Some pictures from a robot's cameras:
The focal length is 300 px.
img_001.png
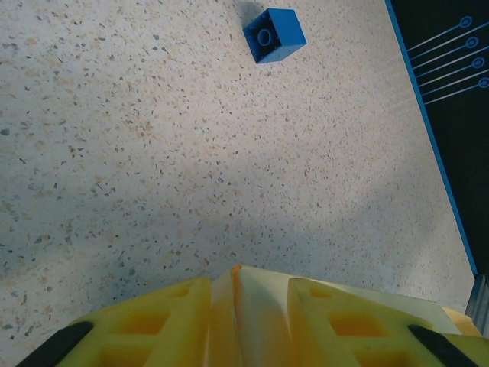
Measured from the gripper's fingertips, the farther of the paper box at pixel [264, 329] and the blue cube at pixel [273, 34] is the blue cube.
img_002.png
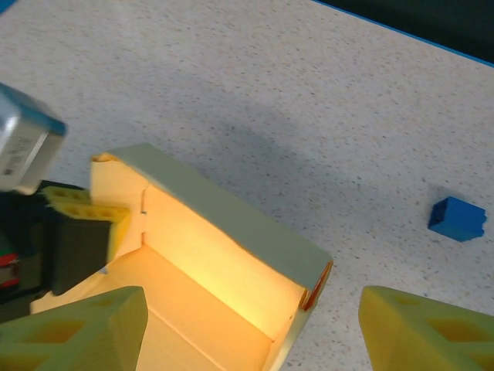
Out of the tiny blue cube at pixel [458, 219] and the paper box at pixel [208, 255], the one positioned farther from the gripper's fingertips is the tiny blue cube.
